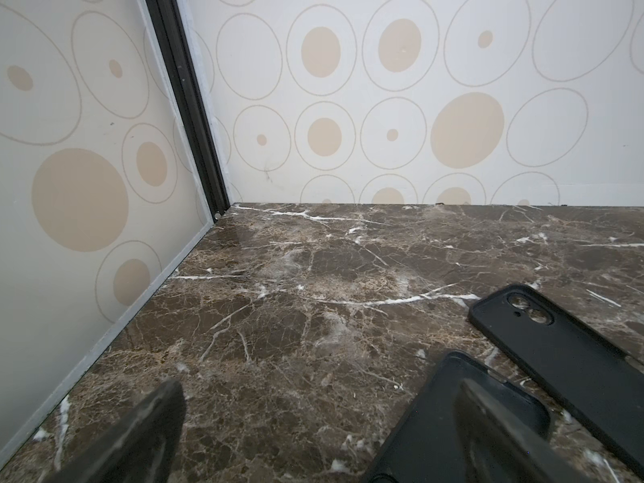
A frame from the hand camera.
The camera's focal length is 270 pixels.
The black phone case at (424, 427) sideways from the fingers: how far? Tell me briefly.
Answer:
7.5 cm right, more or less.
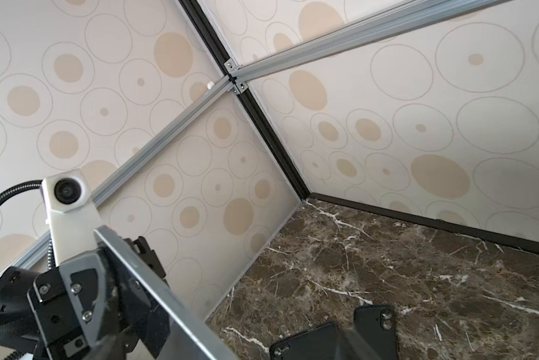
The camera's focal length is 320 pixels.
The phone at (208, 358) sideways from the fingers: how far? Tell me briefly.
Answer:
0.7 cm left, more or less.
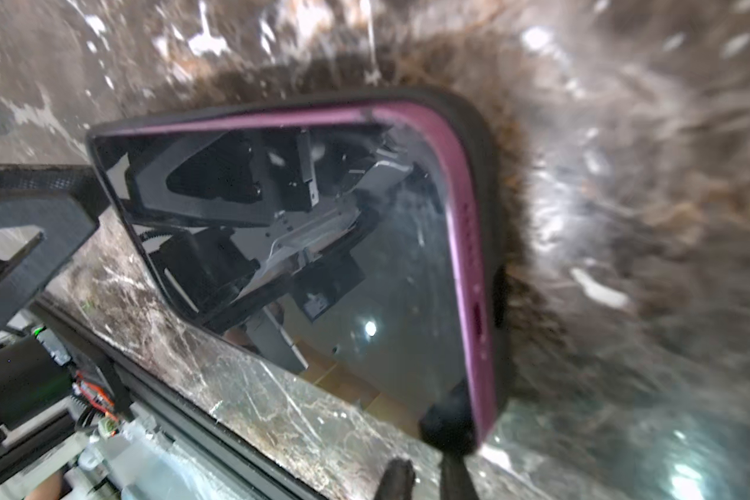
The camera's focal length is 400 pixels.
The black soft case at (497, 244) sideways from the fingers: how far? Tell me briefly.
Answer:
1.5 cm right, more or less.
